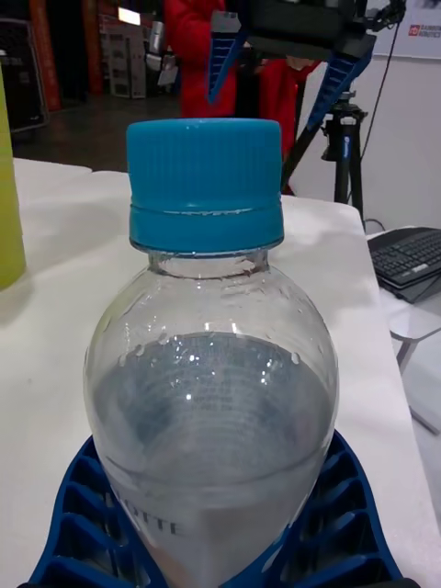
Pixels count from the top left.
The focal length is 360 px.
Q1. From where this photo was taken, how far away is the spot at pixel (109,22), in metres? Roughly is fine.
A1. 4.63 metres from the camera.

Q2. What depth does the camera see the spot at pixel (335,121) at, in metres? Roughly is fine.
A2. 1.06 metres or so.

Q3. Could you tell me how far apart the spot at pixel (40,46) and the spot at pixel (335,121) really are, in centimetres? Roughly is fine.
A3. 442 centimetres or so.

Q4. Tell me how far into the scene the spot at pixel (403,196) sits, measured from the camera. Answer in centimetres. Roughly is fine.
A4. Roughly 229 centimetres.

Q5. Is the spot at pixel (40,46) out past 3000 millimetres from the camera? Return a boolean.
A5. true

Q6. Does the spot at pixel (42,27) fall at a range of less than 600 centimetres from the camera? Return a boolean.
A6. true

